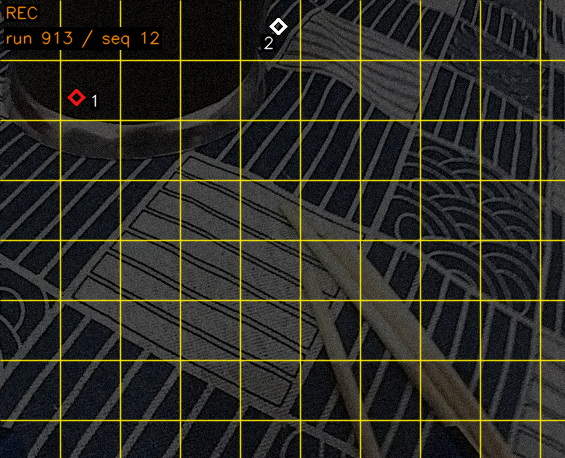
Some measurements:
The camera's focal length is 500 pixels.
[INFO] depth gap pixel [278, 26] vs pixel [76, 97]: 88 mm
